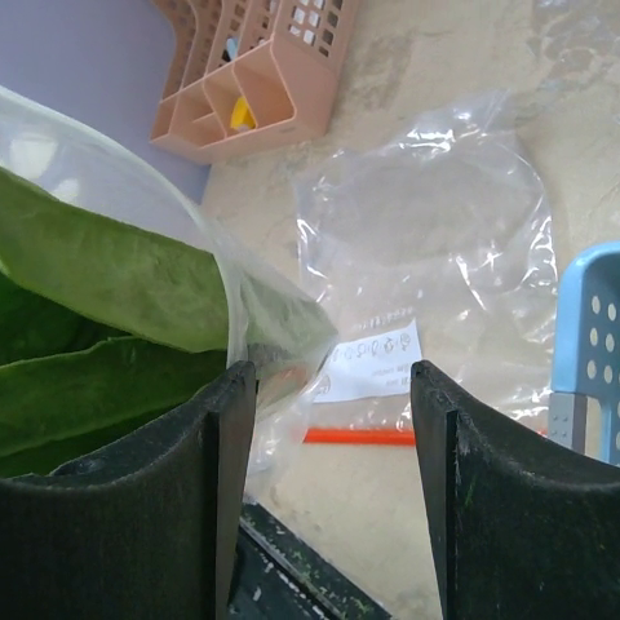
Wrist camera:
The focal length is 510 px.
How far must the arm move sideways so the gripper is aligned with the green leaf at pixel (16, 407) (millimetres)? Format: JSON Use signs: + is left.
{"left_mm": 73}

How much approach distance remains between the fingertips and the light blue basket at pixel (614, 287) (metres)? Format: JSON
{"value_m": 0.074}

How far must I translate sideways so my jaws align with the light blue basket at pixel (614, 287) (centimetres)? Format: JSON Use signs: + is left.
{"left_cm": -12.9}

